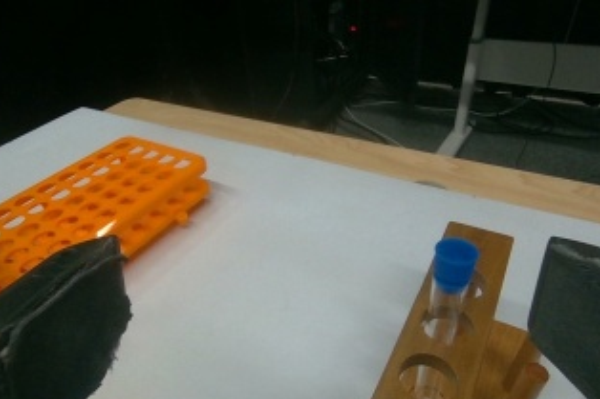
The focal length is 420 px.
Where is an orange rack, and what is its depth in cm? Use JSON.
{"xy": [128, 191], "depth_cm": 36.5}
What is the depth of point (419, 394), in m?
0.183
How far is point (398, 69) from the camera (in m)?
1.747
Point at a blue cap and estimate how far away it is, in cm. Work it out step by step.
Location: (455, 251)
Edge pixels: (451, 291), (459, 239)
Apparent span = sqrt((459 - 451)^2 + (291 - 239)^2) = 53 px
Actual span: about 2.2 cm
Distance from the camera = focal length * actual span / apparent span = 420 * 2.2 / 53 = 17.4 cm
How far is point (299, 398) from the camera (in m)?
0.254
